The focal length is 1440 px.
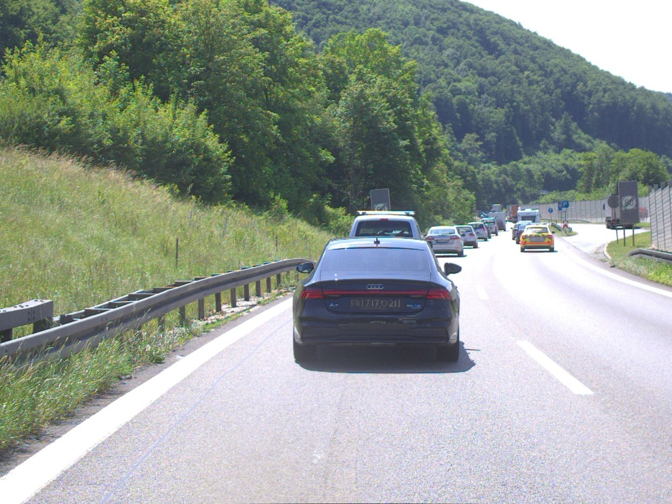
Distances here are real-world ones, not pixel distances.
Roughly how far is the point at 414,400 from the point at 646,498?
4734 mm

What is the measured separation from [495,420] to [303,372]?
13.5 feet

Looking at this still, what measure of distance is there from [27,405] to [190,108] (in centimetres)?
6087

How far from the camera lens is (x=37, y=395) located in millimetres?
10094

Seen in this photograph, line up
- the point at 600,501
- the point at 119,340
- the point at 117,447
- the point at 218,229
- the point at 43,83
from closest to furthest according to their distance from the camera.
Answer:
the point at 600,501
the point at 117,447
the point at 119,340
the point at 218,229
the point at 43,83

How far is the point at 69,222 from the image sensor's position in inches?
1268

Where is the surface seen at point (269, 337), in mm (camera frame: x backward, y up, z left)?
(-20091, -1183, 926)

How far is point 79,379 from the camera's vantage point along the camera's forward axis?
37.4 feet

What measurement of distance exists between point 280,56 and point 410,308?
64440mm

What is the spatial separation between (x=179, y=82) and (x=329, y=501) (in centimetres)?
6820

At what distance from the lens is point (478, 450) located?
9877 mm

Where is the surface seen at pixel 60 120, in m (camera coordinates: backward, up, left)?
(-60.88, 5.52, 11.64)

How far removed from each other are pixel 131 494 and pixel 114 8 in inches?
2915

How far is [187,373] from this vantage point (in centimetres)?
1512

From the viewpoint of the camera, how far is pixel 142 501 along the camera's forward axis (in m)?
8.14

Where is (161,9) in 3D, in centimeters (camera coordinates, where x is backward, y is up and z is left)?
(-7709, 1292, 936)

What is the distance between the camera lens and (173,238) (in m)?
40.3

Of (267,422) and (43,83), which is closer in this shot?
(267,422)

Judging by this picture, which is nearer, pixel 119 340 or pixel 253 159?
pixel 119 340

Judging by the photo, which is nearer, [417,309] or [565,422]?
[565,422]

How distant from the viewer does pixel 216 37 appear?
77.9 metres

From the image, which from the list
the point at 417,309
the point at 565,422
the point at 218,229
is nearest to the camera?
the point at 565,422

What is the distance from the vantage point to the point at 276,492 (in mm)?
8375
